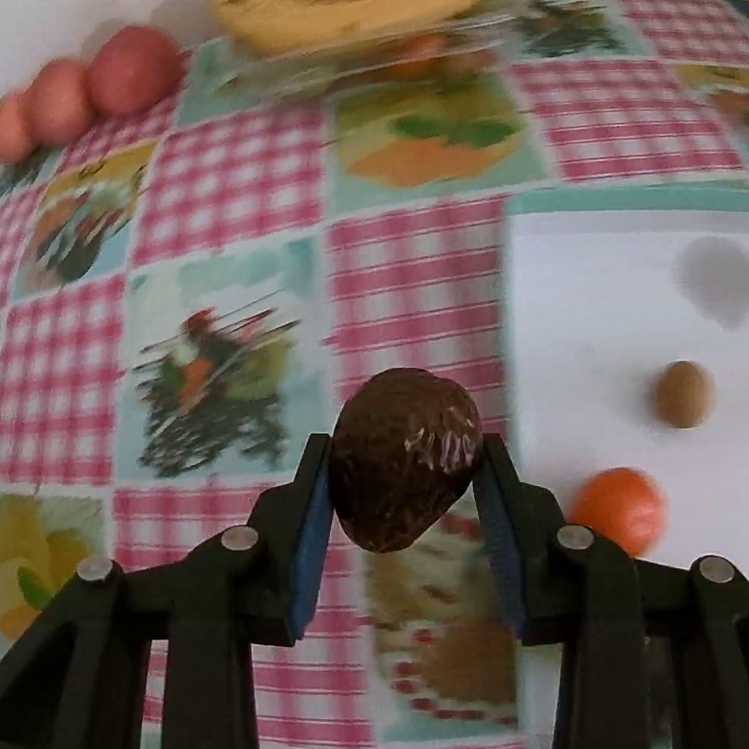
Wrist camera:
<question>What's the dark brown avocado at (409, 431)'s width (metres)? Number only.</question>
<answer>0.041</answer>
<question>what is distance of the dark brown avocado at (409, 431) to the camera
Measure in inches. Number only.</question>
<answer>3.9</answer>
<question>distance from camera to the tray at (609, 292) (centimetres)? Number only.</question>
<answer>20.1</answer>
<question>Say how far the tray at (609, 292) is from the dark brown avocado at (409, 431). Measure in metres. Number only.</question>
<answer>0.142</answer>
